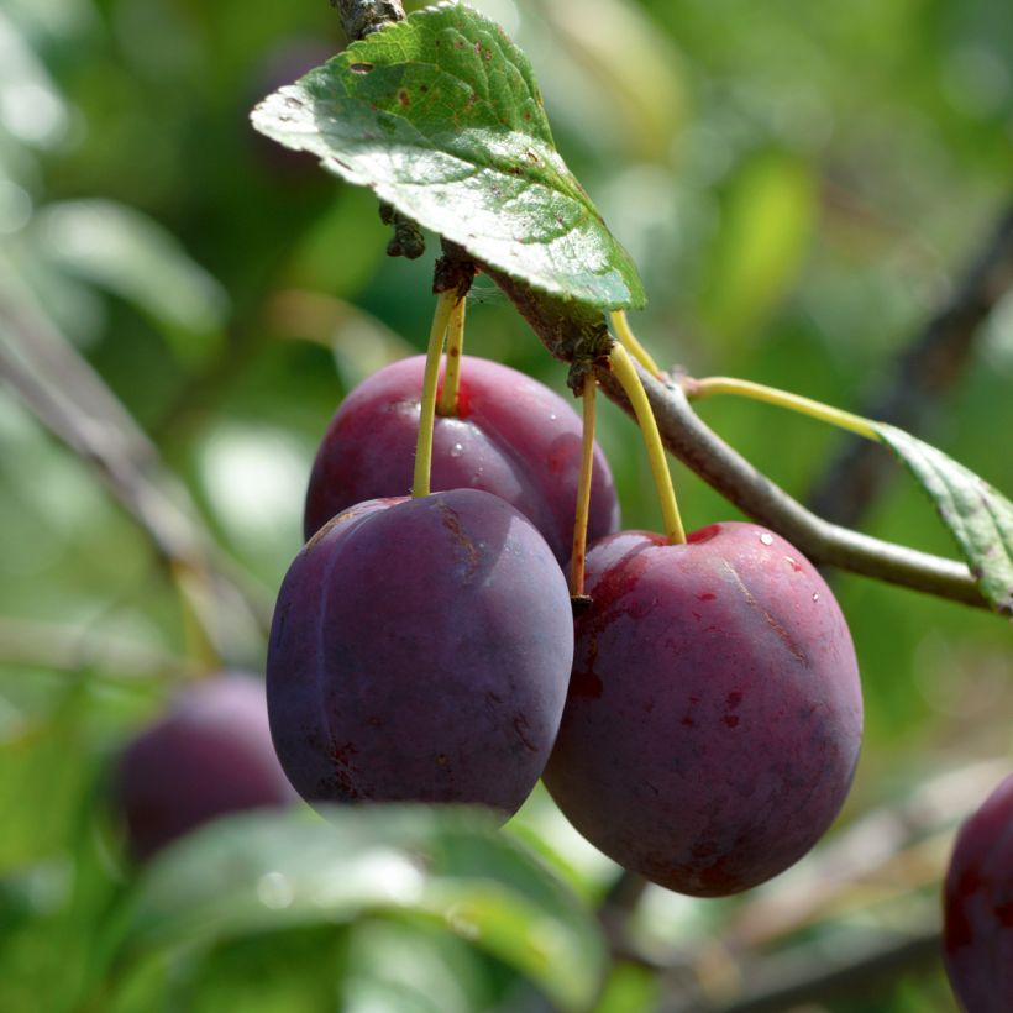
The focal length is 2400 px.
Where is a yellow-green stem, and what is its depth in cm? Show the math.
Position in the image: (582, 492)
Opposite edges: (575, 596), (589, 376)
Span in pixels = √((589 - 575)² + (596 - 376)²) = 220 px
Real span ≈ 2.5 cm
Distance = focal length · real span / span in pixels = 2400 · 2.5 / 220 = 27.3 cm
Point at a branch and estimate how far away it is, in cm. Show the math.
Position in the image: (727, 462)
Opposite edges: (445, 243), (986, 607)
Span in pixels = √((986 - 445)² + (607 - 243)²) = 652 px
Real span ≈ 7.7 cm
Distance = focal length · real span / span in pixels = 2400 · 7.7 / 652 = 28.3 cm
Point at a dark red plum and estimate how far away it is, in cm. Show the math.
Position in the image: (708, 708)
Opposite edges: (697, 893), (715, 526)
Span in pixels = √((715 - 697)² + (893 - 526)²) = 367 px
Real span ≈ 4.1 cm
Distance = focal length · real span / span in pixels = 2400 · 4.1 / 367 = 26.8 cm
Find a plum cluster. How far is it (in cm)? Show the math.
Position in the image: (544, 688)
Opposite edges: (306, 525), (845, 787)
Span in pixels = √((845 - 306)² + (787 - 525)²) = 599 px
Real span ≈ 6.6 cm
Distance = focal length · real span / span in pixels = 2400 · 6.6 / 599 = 26.4 cm
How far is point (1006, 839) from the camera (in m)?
0.300
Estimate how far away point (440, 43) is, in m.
0.254
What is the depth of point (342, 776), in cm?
25.5
